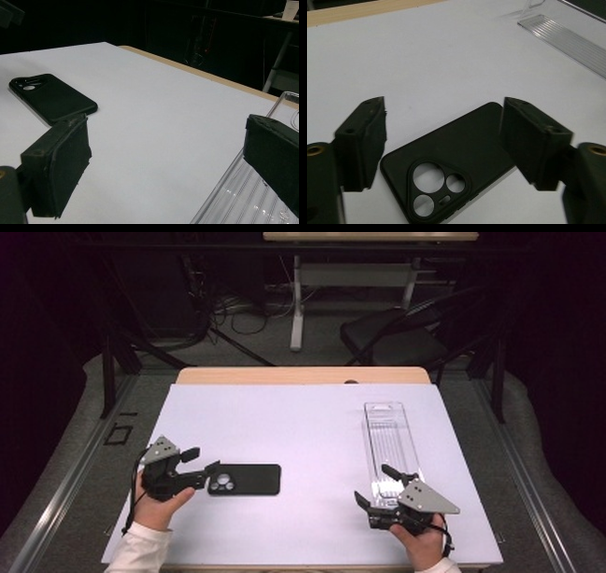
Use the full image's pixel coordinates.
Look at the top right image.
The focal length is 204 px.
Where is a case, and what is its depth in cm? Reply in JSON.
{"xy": [467, 140], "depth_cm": 22.0}
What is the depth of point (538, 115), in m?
0.084
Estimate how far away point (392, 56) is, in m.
0.311
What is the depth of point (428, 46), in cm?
34.0
